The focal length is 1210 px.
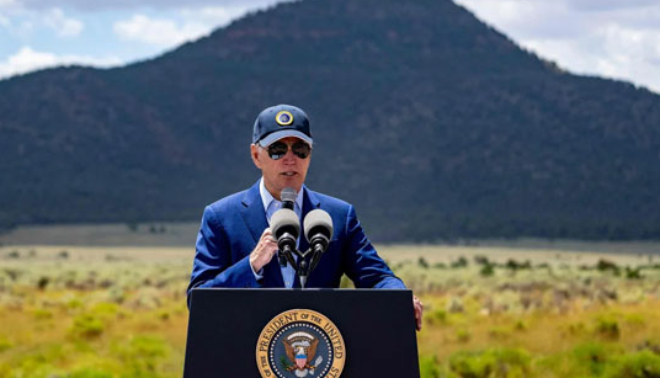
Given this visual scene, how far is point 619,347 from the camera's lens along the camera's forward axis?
1657 centimetres

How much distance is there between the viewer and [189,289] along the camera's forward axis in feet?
16.6

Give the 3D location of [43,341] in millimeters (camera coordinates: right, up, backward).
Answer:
(-4664, -2488, -19602)

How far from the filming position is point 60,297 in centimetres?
3087

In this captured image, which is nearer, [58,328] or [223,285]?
[223,285]

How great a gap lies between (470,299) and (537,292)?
3.50m

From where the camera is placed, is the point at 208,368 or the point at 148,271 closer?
the point at 208,368

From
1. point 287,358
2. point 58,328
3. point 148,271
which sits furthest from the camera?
point 148,271

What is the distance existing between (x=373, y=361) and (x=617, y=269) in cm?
4342

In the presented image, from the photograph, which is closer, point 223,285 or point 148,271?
point 223,285

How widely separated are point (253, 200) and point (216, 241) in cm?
25

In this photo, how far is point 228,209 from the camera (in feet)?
17.5

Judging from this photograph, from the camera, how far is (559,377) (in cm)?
1425

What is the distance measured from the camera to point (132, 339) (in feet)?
60.9

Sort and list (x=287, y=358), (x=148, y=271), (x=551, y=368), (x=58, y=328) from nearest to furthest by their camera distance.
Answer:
(x=287, y=358) → (x=551, y=368) → (x=58, y=328) → (x=148, y=271)

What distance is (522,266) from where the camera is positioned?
52400mm

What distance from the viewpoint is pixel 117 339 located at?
20.2 metres

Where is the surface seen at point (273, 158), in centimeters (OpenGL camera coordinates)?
(-24, 13, -519)

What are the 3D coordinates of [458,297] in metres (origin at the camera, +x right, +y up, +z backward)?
(3.11, -2.62, -29.38)

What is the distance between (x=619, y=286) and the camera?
114 feet

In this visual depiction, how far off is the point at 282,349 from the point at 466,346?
1458cm

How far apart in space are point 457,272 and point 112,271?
1449 centimetres

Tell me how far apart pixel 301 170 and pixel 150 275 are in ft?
134
